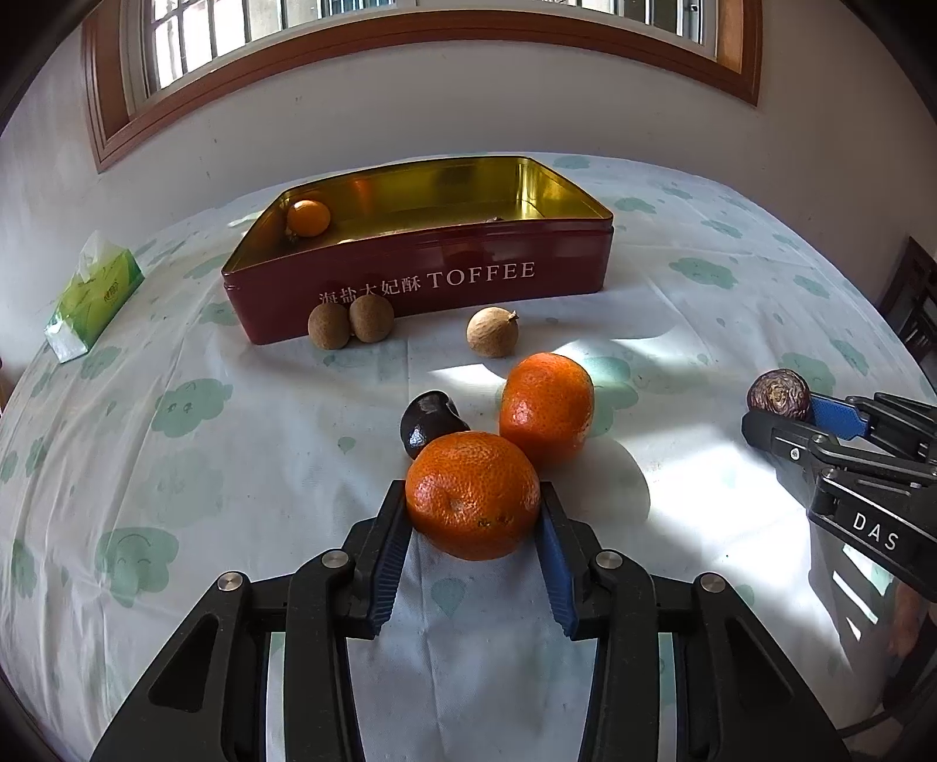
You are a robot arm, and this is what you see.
Side to side, the width of the orange at (x=473, y=487) is about 40 millimeters.
